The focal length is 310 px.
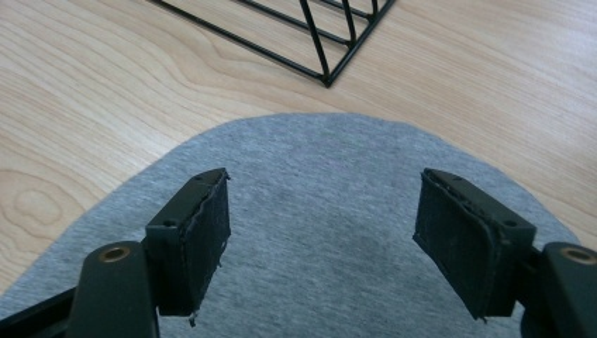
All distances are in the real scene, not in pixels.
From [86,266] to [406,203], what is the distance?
11.9cm

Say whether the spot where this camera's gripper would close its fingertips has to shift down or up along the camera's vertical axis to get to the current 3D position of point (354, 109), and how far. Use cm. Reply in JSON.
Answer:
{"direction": "up", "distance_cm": 4.1}

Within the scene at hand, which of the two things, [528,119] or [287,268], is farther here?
[528,119]

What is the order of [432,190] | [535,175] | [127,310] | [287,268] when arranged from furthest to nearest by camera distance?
[535,175] → [287,268] → [432,190] → [127,310]

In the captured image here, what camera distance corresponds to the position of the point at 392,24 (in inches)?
7.85

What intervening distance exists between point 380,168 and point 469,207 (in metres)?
0.070

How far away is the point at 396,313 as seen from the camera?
0.385 ft

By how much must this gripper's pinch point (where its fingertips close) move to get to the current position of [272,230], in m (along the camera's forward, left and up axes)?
(0.017, 0.020, -0.017)

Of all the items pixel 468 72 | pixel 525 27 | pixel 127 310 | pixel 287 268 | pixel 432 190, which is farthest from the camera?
pixel 525 27

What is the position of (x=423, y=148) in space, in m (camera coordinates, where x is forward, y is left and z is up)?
(0.149, -0.061, 0.010)

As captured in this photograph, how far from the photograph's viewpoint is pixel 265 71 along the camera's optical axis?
7.00 inches

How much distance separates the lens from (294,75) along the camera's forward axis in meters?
0.177

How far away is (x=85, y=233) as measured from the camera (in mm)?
122

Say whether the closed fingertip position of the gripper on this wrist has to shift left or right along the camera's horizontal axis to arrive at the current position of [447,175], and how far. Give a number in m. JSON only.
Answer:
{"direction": "right", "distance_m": 0.036}

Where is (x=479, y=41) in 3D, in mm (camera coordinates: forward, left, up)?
(195, -117, 83)

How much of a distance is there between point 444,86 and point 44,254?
20.9cm

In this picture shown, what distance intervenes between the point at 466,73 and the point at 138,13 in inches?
8.28

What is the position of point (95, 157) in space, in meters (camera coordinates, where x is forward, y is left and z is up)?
(0.149, 0.099, 0.006)

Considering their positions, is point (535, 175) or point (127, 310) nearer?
point (127, 310)

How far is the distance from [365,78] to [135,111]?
129mm

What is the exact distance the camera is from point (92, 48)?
0.182 metres

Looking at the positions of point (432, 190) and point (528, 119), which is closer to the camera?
point (432, 190)

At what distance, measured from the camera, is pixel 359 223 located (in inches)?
5.22

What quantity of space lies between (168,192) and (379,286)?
97 mm

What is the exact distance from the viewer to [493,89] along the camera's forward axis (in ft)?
0.579

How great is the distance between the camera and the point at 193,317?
11.3 cm

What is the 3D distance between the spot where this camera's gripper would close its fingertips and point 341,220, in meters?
0.026
